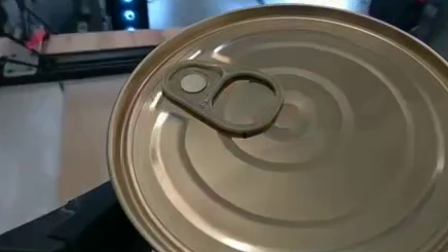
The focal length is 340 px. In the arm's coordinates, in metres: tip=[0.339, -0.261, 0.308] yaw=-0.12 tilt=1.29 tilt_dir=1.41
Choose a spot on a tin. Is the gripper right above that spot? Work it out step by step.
Tin: at (301, 144)
Spot straight below the gripper: (293, 175)
Error right in the image ≈ -0.004 m
Error up in the image ≈ -0.012 m, after correcting for the viewing angle (in raw pixels, the point is above the landing spot)
Image right, in the arm's axes = (cos(yaw), sin(yaw)) = (cos(-0.12), sin(-0.12)) = (0.993, -0.120)
Image up, in the arm's axes = (-sin(yaw), cos(yaw)) = (0.120, 0.993)
Move = error right · image right + error up · image up = -0.004 · (0.993, -0.120) + (-0.012) · (0.120, 0.993) = (-0.005, -0.011) m
New position = tip + move = (0.339, -0.261) + (-0.005, -0.011) = (0.334, -0.272) m
Distance to move = √((-0.005)² + (-0.011)²) = 0.012 m
Lined up (within 0.02 m)? 0.012 < 0.02, so yes
